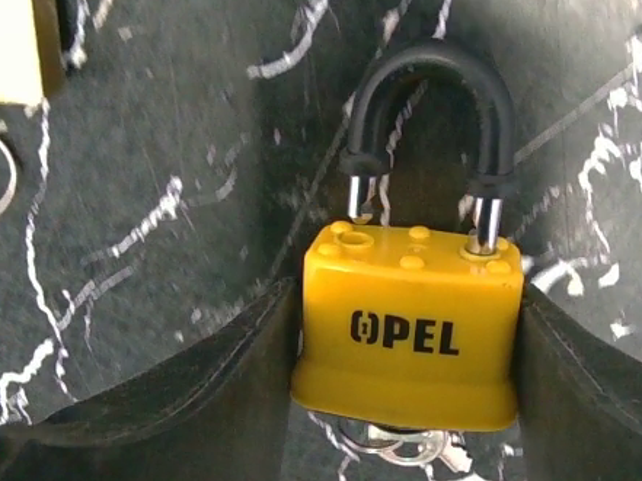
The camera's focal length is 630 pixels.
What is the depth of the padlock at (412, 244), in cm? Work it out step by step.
True size ≈ 7.6 cm
Edges: (402, 428), (423, 43)
Size in pixels = sqrt((423 - 402)^2 + (428 - 43)^2) = 386 px
Distance = focal length * true size / size in pixels = 630 * 7.6 / 386 = 12.4 cm
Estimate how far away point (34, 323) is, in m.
0.16
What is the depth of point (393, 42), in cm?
12.6
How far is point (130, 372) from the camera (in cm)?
16.6
